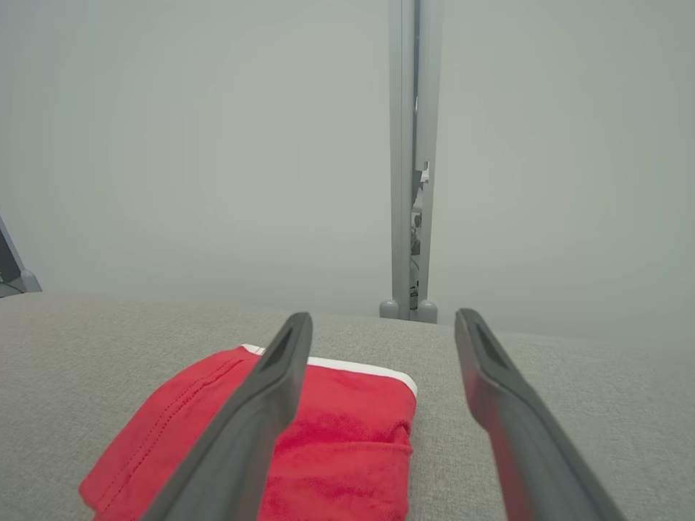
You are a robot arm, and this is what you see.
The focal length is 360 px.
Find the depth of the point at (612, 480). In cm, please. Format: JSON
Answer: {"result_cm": 20.2}
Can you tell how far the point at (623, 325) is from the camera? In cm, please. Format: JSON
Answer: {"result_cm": 56.9}
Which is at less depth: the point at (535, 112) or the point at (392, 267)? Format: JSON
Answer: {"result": "point at (535, 112)"}
